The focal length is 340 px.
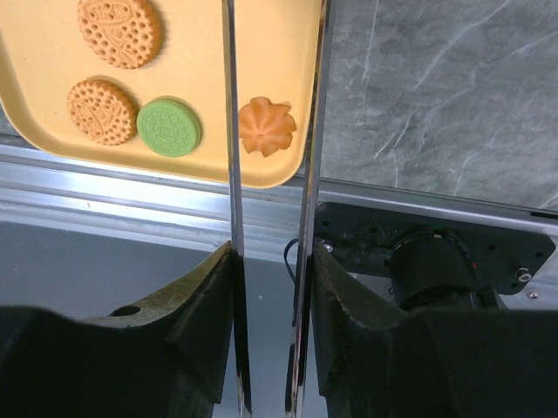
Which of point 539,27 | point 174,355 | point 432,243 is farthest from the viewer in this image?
point 432,243

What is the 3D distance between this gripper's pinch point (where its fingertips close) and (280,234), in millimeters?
163

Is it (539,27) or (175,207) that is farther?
(175,207)

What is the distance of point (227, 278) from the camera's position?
0.392ft

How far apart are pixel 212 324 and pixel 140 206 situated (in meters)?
0.24

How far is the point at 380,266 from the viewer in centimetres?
31.2

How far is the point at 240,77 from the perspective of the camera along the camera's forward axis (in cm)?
22.7

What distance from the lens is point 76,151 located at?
0.885 feet

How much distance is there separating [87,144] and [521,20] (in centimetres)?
30.8

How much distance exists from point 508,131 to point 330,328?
0.23 metres

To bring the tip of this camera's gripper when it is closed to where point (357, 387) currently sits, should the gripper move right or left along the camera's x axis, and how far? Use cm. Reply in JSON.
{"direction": "right", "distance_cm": 1.8}

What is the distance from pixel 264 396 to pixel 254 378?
0.05 metres

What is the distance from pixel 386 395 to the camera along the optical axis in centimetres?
4.6

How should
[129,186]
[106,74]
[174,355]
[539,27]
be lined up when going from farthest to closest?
1. [129,186]
2. [106,74]
3. [539,27]
4. [174,355]

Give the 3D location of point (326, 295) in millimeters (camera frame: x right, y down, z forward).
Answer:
(11, 23, 89)

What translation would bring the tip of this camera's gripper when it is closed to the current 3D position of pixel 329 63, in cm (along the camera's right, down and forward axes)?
(3.3, -11.1, 7.1)

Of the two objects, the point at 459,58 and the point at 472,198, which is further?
the point at 472,198

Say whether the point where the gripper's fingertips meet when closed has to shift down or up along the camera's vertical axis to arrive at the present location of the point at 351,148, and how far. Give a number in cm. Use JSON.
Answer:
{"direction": "up", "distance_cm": 6.2}

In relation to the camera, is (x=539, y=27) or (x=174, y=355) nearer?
(x=174, y=355)

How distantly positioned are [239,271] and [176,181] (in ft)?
0.58

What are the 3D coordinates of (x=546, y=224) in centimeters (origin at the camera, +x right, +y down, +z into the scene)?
(21.2, 1.4, 27.6)

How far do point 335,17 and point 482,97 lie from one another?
0.11 metres

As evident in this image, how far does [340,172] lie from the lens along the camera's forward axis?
0.27 metres

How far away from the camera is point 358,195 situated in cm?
27.8

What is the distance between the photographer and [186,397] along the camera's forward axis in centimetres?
7.6

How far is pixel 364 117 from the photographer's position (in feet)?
0.79

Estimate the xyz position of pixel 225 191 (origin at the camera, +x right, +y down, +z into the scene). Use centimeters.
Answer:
(-5.1, -1.3, 28.9)
